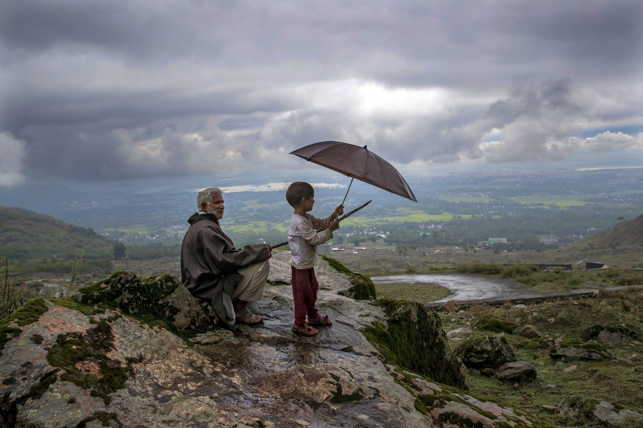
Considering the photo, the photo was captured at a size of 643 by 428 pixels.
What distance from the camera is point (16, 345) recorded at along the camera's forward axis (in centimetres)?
430

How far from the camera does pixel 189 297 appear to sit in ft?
21.5

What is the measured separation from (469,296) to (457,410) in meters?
15.9

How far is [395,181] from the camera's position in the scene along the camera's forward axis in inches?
263

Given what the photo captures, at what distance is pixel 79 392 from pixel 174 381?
3.21 ft

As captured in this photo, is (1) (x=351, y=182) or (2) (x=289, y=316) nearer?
(1) (x=351, y=182)

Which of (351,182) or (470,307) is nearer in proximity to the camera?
(351,182)

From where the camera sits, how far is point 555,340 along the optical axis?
12.5 meters

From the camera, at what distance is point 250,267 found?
6844 millimetres

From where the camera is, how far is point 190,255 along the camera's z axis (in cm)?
691

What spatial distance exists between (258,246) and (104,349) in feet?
8.40

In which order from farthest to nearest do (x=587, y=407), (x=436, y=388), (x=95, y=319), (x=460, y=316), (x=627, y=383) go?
(x=460, y=316) → (x=627, y=383) → (x=587, y=407) → (x=436, y=388) → (x=95, y=319)

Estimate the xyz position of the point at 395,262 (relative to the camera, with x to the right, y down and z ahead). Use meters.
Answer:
(11.70, 7.70, 72.62)

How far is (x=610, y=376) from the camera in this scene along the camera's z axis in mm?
9820

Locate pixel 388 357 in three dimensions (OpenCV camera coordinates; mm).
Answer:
(1001, 2158, 6859)

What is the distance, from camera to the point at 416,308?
28.5 feet

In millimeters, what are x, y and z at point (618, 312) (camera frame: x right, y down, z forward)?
(9801, 3244, 15086)

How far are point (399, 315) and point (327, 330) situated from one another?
67.2 inches

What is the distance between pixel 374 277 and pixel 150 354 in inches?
1025

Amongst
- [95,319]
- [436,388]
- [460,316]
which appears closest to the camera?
[95,319]

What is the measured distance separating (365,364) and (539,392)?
5.32m

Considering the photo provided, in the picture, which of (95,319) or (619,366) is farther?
(619,366)

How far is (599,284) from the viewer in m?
22.0
